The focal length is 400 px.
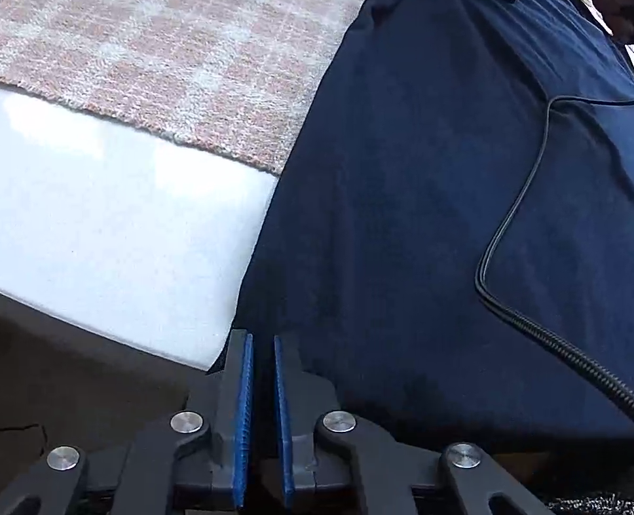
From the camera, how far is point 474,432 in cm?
14.6

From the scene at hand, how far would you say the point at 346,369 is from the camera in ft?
0.457

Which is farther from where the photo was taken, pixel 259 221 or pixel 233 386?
pixel 259 221

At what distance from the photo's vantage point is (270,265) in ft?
0.470

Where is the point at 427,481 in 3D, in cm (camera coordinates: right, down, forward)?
(2.3, 4.4, 6.9)

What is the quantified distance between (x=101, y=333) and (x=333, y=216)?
0.096 m

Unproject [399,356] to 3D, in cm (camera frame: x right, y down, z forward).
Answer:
(3.2, 3.7, 14.7)

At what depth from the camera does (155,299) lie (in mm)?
130

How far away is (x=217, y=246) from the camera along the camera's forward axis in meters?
0.145

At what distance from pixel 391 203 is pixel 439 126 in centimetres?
6.2

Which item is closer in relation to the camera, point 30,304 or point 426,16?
point 30,304

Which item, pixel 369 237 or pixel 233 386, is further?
pixel 369 237

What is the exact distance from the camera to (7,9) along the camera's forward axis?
0.141 meters

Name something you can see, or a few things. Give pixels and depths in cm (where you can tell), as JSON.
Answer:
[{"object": "black cable", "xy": [486, 260]}, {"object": "navy shirt", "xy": [467, 186], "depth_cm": 18.8}]

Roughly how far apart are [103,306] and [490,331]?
154 mm

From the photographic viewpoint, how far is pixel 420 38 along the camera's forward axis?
0.225 m

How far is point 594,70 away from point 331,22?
29.1cm

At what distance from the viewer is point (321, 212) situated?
15.8 cm
